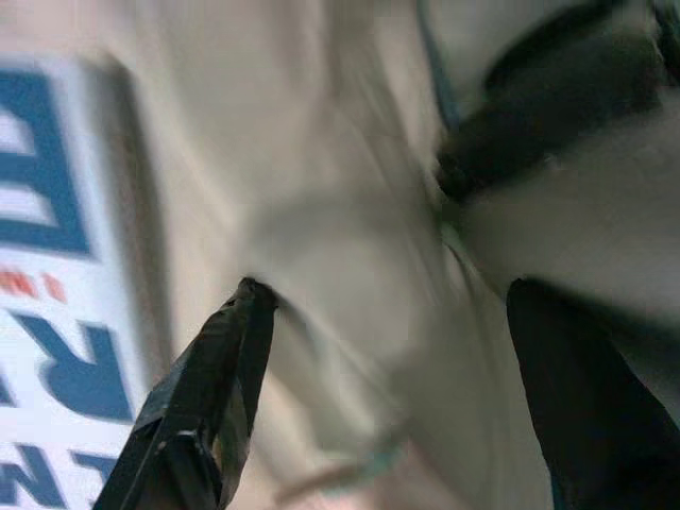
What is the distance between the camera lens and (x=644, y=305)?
0.264 ft

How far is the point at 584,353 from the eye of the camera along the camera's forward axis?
73 mm

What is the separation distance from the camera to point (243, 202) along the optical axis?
94mm

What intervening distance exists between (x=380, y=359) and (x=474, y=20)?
0.072 m

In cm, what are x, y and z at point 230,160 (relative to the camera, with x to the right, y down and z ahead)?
(-2.4, -2.0, 9.0)

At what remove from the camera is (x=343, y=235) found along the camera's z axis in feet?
0.310

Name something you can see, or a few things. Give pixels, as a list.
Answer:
- book (54, 320)

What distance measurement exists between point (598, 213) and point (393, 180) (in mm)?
40

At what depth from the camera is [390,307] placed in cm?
9.9

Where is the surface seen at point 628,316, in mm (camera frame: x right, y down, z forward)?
(54, 11, 83)

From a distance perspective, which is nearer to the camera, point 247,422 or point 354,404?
point 247,422

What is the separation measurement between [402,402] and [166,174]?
0.073 meters

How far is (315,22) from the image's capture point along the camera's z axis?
0.079 meters

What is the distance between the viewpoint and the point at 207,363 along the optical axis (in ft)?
0.234

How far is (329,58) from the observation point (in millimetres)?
84
